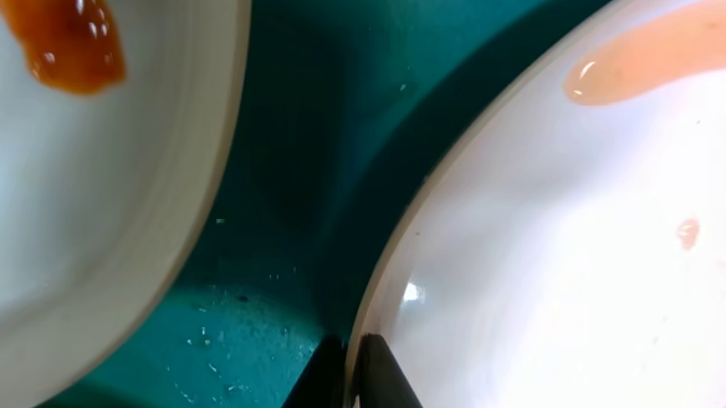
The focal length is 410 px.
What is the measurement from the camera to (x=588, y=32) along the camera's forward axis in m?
0.082

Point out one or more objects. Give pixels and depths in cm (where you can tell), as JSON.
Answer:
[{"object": "thin orange film", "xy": [649, 49]}, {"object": "red-orange sauce blob", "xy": [66, 42], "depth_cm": 6.7}]

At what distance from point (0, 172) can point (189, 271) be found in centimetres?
4.0

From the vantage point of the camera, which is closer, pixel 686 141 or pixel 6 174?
pixel 6 174

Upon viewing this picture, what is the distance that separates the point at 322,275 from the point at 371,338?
0.018 meters

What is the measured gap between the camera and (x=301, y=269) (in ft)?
0.304

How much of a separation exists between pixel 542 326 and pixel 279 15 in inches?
3.92

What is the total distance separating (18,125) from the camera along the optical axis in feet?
0.236

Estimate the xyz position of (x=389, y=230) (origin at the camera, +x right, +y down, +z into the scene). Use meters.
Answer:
(0.006, 0.006, 0.092)

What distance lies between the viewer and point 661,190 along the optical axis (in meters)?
0.100

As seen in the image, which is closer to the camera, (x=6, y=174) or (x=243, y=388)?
(x=6, y=174)

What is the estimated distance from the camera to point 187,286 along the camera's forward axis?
91mm

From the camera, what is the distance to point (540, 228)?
0.097 metres

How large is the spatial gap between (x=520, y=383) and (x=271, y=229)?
3.33 inches

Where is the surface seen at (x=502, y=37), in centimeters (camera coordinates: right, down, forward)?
(2.7, -3.2, 8.0)

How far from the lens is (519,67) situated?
0.270ft

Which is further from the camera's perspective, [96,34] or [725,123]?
[725,123]

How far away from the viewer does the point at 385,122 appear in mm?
83
